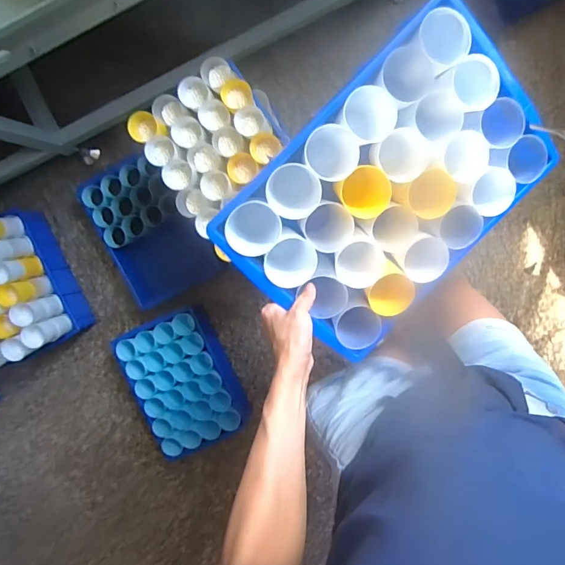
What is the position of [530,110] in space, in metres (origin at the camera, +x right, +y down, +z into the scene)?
(0.318, -0.222, 0.497)

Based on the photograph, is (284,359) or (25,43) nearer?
(284,359)

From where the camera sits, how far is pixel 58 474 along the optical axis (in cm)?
149.6

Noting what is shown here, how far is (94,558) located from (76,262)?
0.91m

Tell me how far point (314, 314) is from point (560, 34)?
3.733 ft

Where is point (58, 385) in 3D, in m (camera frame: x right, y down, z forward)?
(-0.665, 0.308, 1.461)

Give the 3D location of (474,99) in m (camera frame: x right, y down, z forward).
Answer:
(0.237, -0.225, 0.484)

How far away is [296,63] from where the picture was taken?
1205 mm

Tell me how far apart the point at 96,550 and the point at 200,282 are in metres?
0.89

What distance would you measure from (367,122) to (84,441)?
1342mm

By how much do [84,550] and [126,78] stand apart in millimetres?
1398

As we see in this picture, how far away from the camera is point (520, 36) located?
1.08 metres

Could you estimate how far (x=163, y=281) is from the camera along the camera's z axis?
1300mm

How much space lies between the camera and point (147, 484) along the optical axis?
4.685ft

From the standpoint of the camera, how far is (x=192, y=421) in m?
1.26

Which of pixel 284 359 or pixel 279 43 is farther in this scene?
pixel 279 43

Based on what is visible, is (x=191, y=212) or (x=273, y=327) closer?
(x=273, y=327)

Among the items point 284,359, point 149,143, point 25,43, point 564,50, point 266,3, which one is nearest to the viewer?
point 284,359

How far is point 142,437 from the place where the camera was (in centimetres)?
140.8

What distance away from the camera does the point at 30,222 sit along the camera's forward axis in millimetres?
1333

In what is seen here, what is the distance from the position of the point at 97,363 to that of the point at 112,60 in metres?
0.86

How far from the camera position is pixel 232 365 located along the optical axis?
53.06 inches

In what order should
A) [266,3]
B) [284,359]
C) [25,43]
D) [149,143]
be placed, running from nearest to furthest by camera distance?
[284,359], [25,43], [149,143], [266,3]
